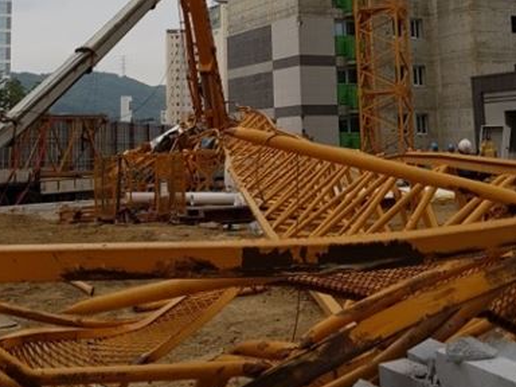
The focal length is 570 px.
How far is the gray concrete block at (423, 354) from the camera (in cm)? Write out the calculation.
Edges: (430, 338), (418, 363)
Actual span ≈ 13.3 cm
Apparent span = sqrt((430 - 418)^2 + (363 - 338)^2) = 28 px
Depth = focal length * actual span / apparent span = 570 * 13.3 / 28 = 270.8 cm
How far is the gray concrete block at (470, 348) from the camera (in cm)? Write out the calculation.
Edges: (446, 355), (495, 349)
Actual span ≈ 22.4 cm
Apparent span = sqrt((495 - 446)^2 + (355 - 349)^2) = 49 px
Depth = focal length * actual span / apparent span = 570 * 22.4 / 49 = 260.6 cm
